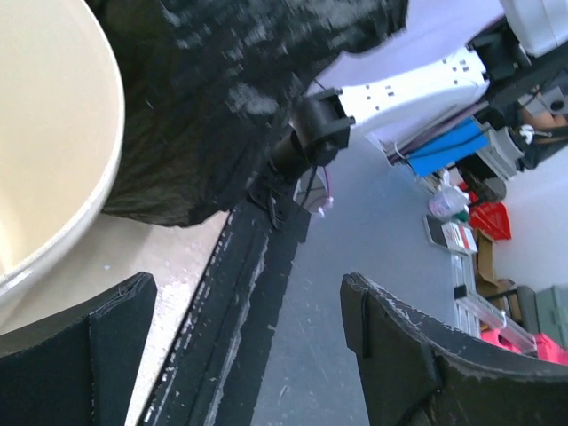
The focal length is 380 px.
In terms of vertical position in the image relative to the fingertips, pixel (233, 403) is further down.
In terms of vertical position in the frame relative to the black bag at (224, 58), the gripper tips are further down.
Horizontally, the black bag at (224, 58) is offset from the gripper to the left.
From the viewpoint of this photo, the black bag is 0.23 meters away.
